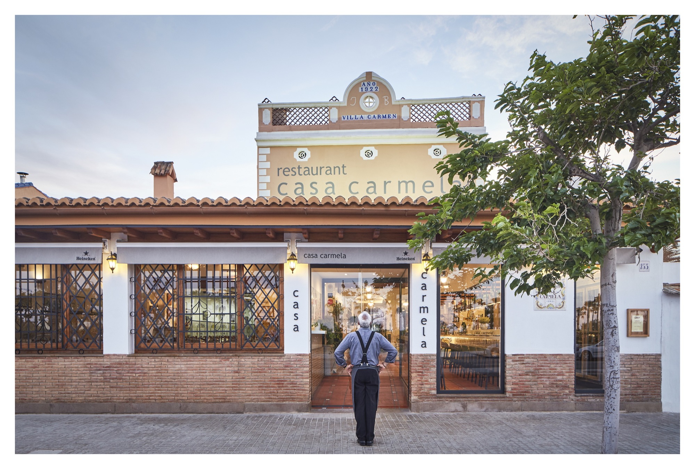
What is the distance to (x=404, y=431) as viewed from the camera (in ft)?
17.6

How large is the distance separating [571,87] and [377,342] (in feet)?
11.9

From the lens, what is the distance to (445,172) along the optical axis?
4.09 metres

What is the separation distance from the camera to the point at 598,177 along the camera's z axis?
154 inches

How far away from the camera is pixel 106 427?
558cm

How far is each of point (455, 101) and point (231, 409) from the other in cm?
1014

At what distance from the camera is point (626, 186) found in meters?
3.48

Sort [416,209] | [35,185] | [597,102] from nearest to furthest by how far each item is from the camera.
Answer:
1. [597,102]
2. [416,209]
3. [35,185]

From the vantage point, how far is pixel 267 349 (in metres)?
6.49

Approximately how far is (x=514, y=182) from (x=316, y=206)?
290 centimetres

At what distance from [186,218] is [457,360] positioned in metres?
5.35

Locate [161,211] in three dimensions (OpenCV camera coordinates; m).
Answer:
(-2.93, -0.36, 5.73)

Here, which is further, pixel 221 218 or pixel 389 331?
pixel 389 331

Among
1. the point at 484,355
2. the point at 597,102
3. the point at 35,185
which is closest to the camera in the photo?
the point at 597,102

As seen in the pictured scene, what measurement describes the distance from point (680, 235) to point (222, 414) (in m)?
6.71

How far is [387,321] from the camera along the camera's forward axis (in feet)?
24.3

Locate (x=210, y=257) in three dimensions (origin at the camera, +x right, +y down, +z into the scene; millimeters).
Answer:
(-2427, 401, 6449)

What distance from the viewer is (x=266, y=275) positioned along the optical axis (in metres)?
6.59

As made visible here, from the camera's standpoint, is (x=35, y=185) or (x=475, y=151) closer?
(x=475, y=151)

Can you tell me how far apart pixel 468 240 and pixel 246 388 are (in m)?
4.65

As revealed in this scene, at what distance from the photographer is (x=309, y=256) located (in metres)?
6.42

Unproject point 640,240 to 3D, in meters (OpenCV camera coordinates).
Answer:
(2.46, 0.05, 3.04)

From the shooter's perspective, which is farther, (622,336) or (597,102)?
(622,336)
